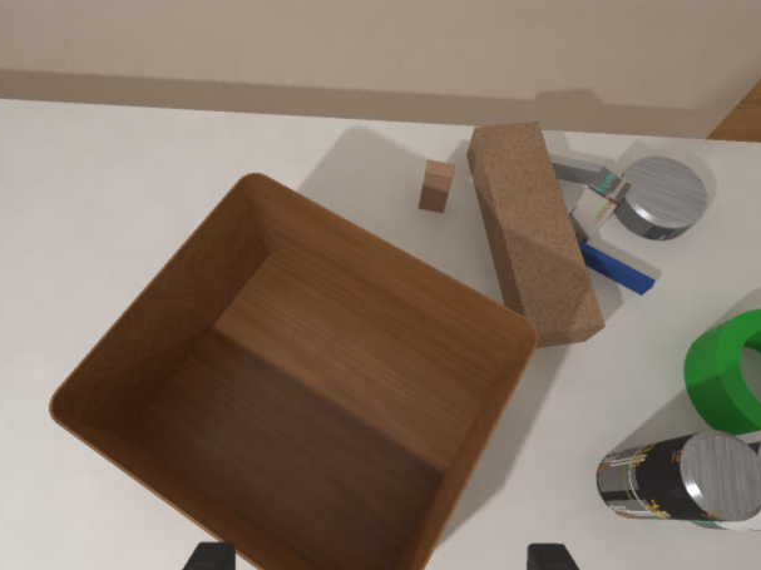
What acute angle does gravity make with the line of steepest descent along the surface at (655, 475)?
approx. 0 deg
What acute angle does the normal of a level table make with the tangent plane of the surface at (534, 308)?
approx. 90 deg
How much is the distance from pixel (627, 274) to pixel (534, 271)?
approx. 102 millimeters
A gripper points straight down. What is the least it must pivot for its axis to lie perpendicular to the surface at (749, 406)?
approx. 0 deg
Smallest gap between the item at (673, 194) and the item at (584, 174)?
approx. 15 millimeters
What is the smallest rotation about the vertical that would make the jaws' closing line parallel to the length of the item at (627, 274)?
approx. 32 deg
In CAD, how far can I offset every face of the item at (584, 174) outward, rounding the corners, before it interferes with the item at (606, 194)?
approx. 45 millimeters
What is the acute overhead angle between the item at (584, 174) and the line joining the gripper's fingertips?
approx. 14 deg
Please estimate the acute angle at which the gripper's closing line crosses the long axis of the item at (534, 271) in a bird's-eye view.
approx. 82 deg
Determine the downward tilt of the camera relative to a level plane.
approx. 66 deg
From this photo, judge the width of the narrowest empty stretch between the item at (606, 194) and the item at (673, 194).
approx. 29 millimeters
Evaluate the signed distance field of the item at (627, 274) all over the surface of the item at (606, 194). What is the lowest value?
approx. 7 millimeters
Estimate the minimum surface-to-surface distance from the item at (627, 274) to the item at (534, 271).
approx. 10 millimeters
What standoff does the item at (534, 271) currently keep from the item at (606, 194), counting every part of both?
approx. 5 millimeters
